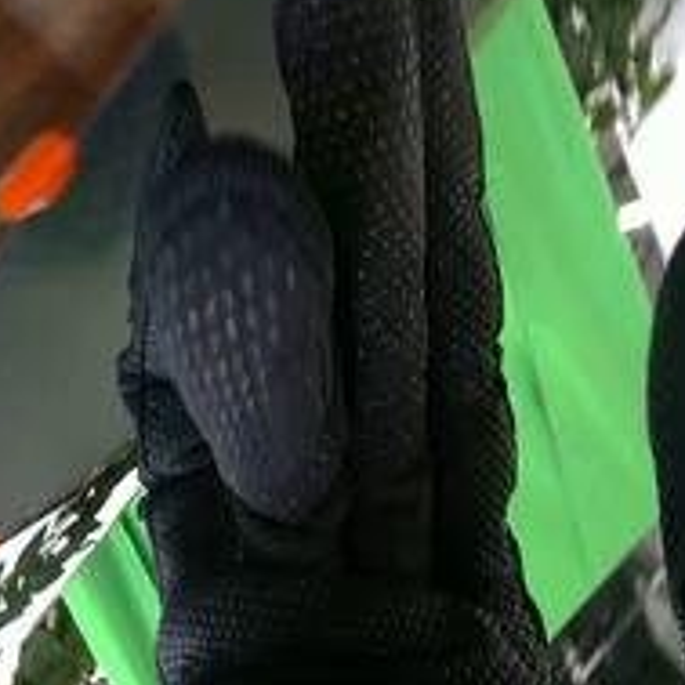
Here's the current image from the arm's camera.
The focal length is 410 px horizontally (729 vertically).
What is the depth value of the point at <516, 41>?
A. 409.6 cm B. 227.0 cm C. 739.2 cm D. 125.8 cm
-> D
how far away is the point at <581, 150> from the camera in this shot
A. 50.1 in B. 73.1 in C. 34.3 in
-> A
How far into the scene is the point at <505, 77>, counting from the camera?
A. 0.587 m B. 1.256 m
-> B
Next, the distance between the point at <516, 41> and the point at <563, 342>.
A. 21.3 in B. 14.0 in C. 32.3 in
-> A
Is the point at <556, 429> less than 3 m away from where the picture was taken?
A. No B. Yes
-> B
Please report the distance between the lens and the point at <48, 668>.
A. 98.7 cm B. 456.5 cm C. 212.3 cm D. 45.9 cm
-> C
